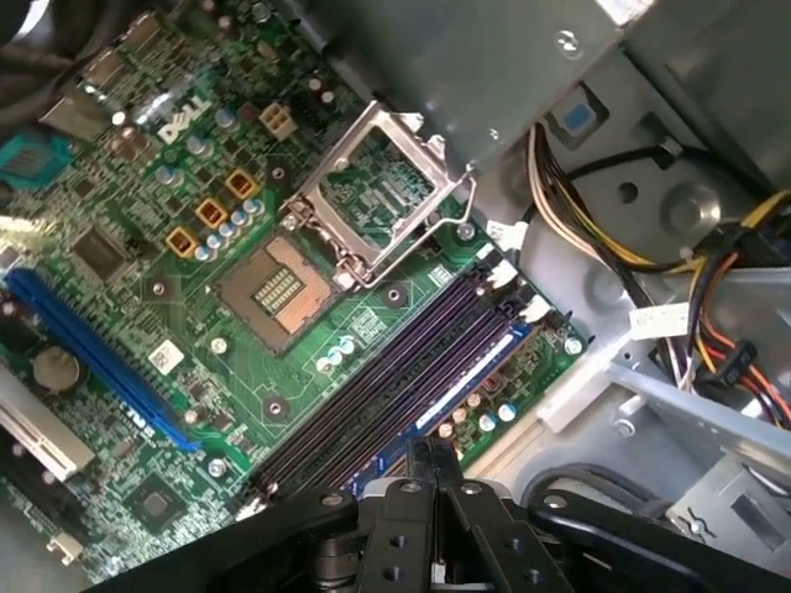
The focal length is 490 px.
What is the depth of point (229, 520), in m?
0.23
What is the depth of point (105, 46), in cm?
16.7
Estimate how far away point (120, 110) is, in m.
0.21
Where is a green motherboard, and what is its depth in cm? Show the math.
Position in the image: (157, 237)
Edge pixels: (58, 179), (311, 415)
Apparent size = sqrt((311 - 58)^2 + (415 - 179)^2) = 346 px
Actual size ≈ 15.5 cm
Depth = focal length * actual size / apparent size = 490 * 15.5 / 346 = 22.0 cm
